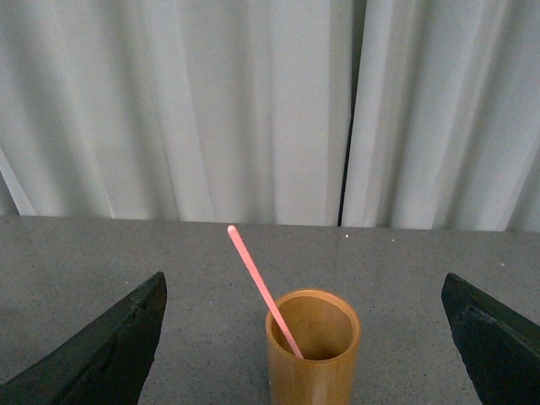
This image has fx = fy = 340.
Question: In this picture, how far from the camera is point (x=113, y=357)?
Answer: About 7.3 centimetres from the camera.

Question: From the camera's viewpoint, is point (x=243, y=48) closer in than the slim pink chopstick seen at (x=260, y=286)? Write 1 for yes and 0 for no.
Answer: 0

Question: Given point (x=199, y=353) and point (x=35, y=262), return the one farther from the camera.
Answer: Point (x=35, y=262), by depth.

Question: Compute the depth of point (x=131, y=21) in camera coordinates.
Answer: It's about 51.2 centimetres away.

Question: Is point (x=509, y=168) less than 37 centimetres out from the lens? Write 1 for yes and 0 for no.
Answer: 0

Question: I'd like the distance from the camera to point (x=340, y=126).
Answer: It's roughly 54.8 centimetres from the lens.

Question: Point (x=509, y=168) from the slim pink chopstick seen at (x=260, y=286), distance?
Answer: ~51.1 centimetres

